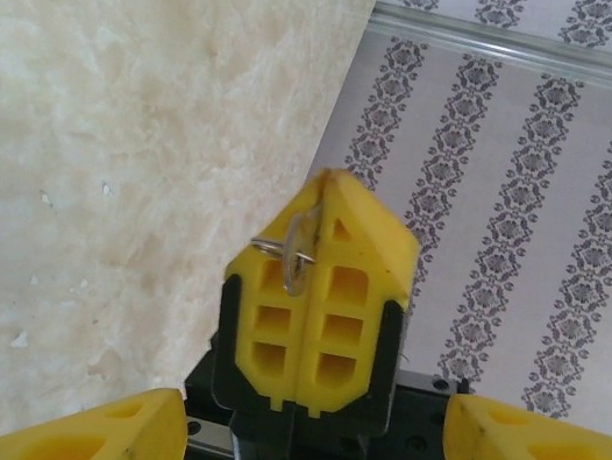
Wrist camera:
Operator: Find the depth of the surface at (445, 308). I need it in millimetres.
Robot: ~745 millimetres
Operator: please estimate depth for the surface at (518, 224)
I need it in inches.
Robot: ~29.2 inches
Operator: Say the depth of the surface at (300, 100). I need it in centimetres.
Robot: ~62.9 centimetres
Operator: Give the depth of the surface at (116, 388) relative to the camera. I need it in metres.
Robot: ~0.431 metres
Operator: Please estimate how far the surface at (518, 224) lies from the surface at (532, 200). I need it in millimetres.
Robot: ~45 millimetres
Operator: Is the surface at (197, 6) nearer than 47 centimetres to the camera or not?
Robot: yep
